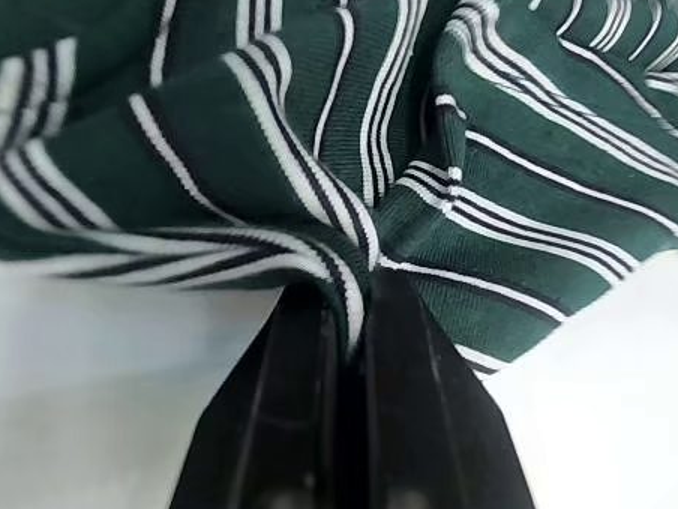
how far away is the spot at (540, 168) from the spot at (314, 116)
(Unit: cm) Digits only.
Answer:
7.0
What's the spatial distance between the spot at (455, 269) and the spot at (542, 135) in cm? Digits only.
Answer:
5.9
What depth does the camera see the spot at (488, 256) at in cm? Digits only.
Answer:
11.5
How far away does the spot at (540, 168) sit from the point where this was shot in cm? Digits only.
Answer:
13.3
